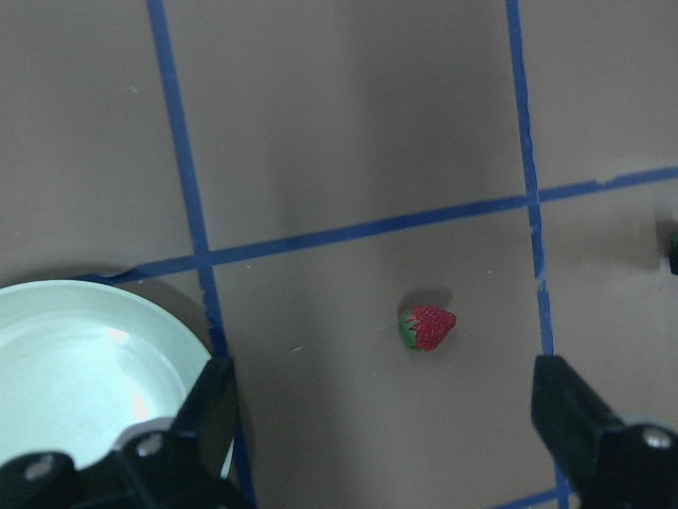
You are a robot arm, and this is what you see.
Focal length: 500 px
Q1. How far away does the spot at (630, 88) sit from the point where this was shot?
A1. About 370 millimeters

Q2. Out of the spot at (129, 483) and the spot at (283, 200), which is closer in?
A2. The spot at (129, 483)

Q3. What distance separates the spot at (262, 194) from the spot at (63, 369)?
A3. About 166 millimeters

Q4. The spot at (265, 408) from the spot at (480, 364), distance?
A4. About 161 millimeters

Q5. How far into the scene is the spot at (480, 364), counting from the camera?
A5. About 371 millimeters

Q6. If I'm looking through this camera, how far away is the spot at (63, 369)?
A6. About 308 millimeters

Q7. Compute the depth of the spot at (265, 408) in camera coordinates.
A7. About 342 millimeters

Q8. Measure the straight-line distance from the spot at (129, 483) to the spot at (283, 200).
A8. About 252 millimeters

